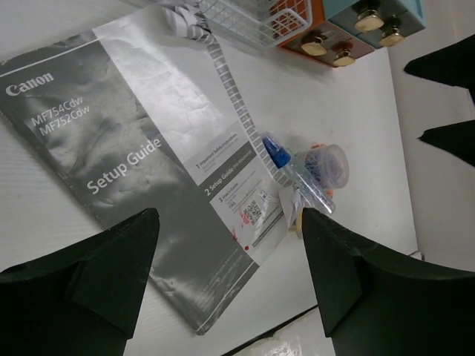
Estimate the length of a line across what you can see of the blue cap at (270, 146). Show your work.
True span ≈ 4.1 cm
Opposite edges: (262, 137), (286, 164)
Span in pixels = √((286 − 262)² + (164 − 137)²) = 36 px
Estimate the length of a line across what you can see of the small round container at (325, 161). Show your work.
True span ≈ 6.3 cm
Opposite edges: (315, 148), (346, 184)
Span in pixels = √((346 − 315)² + (184 − 148)²) = 48 px
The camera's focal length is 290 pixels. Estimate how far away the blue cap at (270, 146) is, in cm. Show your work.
Depth = focal length × true span ÷ span in pixels = 290 × 4.1 ÷ 36 = 33.0 cm
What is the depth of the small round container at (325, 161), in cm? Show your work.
Depth = focal length × true span ÷ span in pixels = 290 × 6.3 ÷ 48 = 38.1 cm
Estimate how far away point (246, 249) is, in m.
0.297
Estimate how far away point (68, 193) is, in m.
0.209
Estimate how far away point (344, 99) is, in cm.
53.7
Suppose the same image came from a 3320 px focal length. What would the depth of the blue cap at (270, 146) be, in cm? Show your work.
Depth = focal length × true span ÷ span in pixels = 3320 × 4.1 ÷ 36 = 378.1 cm
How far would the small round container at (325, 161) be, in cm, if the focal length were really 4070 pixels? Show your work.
Depth = focal length × true span ÷ span in pixels = 4070 × 6.3 ÷ 48 = 534.2 cm
